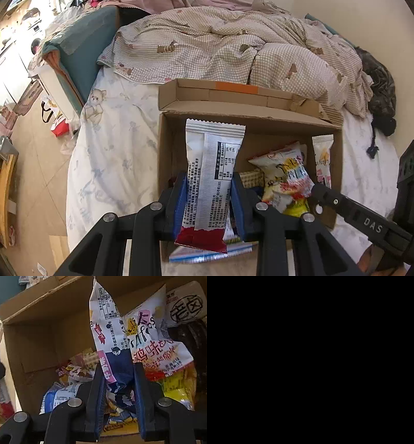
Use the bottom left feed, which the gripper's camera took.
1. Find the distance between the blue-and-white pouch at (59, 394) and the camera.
Estimated at 233 millimeters.
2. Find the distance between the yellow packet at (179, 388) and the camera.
Estimated at 164 millimeters.
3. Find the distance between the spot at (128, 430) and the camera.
Estimated at 204 millimeters.
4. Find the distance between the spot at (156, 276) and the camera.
Estimated at 186 millimeters.
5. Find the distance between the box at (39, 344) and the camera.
Estimated at 295 millimeters.
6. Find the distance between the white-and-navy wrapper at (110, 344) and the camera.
Estimated at 110 millimeters.
